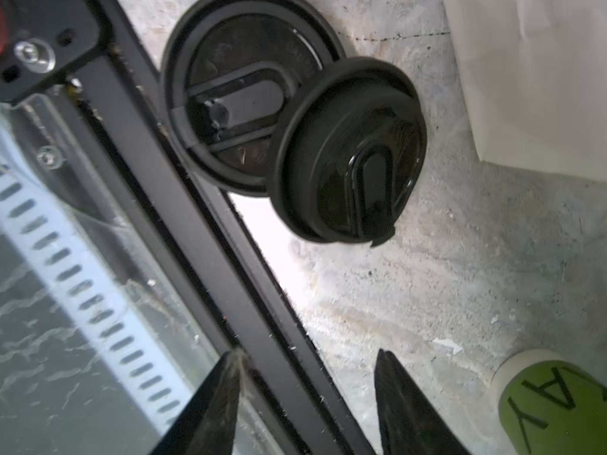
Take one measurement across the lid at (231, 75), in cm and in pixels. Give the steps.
True size ≈ 5.6 cm
Edge pixels: (169, 40), (283, 105)
Apparent size = √((283 − 169)² + (105 − 40)²) = 131 px
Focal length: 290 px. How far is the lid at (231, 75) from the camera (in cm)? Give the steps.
Depth = focal length × true size / apparent size = 290 × 5.6 / 131 = 12.4 cm
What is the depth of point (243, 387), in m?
0.207
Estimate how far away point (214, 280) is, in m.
0.190
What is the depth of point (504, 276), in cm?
19.9
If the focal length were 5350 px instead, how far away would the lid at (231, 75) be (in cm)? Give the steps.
Depth = focal length × true size / apparent size = 5350 × 5.6 / 131 = 228.7 cm
